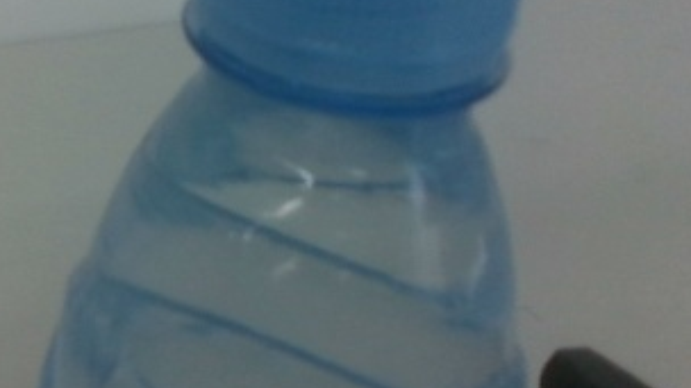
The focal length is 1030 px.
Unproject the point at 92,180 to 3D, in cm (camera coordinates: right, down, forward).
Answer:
(-8.9, -0.5, 35.6)

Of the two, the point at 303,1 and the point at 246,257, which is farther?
the point at 303,1

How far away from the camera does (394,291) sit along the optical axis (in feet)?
1.079

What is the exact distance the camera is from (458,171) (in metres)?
0.400

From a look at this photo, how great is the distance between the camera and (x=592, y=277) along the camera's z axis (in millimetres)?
352

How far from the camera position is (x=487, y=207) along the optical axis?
0.380m

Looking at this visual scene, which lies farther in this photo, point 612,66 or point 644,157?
point 612,66

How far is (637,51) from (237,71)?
0.203m

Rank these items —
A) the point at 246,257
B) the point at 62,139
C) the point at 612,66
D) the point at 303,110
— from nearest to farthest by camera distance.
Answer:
the point at 246,257
the point at 62,139
the point at 303,110
the point at 612,66

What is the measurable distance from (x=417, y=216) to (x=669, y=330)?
88 mm

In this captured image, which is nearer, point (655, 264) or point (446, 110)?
point (655, 264)

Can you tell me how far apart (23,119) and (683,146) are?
0.872ft

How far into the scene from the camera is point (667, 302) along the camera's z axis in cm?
34.6

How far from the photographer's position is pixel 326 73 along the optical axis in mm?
451

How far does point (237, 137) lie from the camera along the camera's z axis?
1.305ft

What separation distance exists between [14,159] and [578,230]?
20.1 cm

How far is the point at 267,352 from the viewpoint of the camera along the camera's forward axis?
298 mm

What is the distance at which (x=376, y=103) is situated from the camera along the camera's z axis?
43.7cm

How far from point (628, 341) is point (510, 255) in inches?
1.93

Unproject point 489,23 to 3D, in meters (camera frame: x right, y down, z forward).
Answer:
(0.068, -0.081, 0.503)

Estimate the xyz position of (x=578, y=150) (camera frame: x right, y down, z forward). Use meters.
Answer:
(0.092, -0.017, 0.427)

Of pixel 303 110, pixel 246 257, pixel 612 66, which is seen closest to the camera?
pixel 246 257
